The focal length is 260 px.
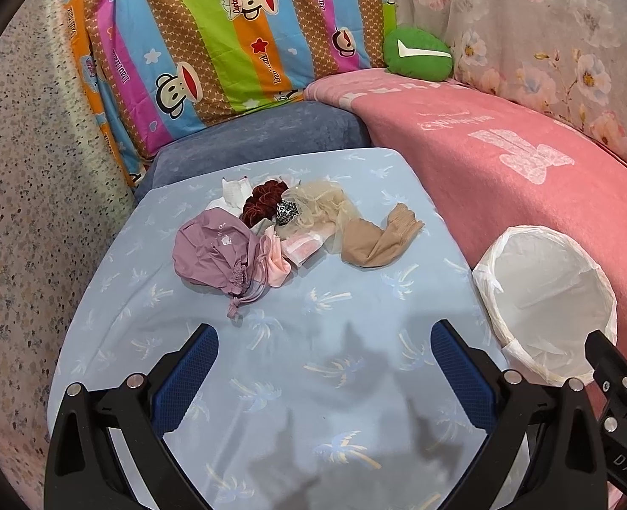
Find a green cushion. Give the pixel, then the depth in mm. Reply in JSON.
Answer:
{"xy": [417, 54], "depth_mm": 886}

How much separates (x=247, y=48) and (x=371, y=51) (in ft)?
1.98

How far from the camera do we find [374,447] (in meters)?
0.18

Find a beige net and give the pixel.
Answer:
(319, 205)

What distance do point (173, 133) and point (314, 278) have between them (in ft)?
3.07

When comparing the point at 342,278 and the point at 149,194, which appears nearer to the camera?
the point at 342,278

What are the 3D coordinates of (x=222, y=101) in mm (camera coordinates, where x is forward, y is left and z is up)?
(869, 371, 611)

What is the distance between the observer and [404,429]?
0.604ft

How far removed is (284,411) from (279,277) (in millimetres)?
157

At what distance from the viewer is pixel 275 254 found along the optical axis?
1.039 ft

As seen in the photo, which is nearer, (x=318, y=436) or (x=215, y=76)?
(x=318, y=436)

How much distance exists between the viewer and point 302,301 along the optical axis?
30.0 centimetres

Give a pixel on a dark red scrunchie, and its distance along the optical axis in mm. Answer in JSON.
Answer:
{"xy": [262, 203], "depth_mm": 360}

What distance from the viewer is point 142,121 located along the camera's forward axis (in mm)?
743

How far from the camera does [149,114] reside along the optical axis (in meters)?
0.74

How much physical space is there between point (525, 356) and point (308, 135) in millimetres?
779

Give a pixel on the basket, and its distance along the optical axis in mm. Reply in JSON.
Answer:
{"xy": [544, 298], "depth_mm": 328}

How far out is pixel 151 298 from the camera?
1.115ft

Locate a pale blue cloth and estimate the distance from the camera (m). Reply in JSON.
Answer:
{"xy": [285, 353], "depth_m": 0.257}

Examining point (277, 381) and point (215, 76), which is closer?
point (277, 381)

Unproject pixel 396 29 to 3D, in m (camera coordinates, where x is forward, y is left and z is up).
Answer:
(0.885, -0.400, 1.128)

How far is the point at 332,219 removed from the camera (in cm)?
34.7

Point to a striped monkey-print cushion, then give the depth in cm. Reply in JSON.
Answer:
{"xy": [218, 43], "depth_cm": 67.7}
